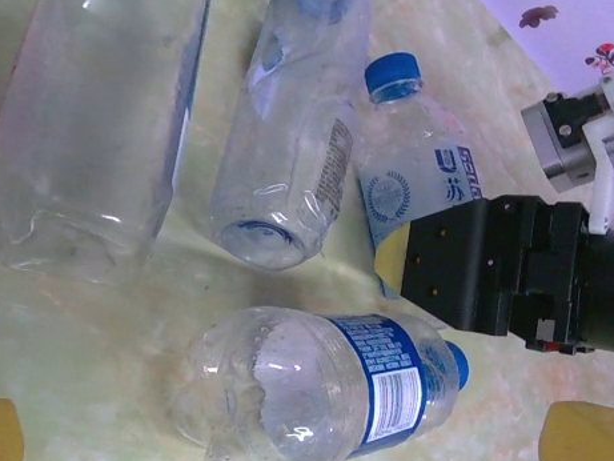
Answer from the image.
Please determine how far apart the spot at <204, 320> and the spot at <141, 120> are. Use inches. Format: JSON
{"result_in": 3.6}
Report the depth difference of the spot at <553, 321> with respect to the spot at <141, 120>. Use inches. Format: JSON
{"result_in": 2.7}
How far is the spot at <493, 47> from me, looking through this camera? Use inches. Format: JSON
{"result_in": 22.4}
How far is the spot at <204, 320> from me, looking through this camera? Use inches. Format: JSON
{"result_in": 8.4}
